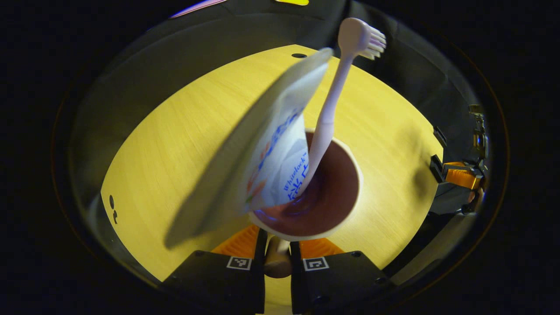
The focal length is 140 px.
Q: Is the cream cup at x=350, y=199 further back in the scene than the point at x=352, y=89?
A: No
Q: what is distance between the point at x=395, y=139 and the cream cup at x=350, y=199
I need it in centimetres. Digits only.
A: 27.2
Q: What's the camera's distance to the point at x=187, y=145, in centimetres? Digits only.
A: 24.4
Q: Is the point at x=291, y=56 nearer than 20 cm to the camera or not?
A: No
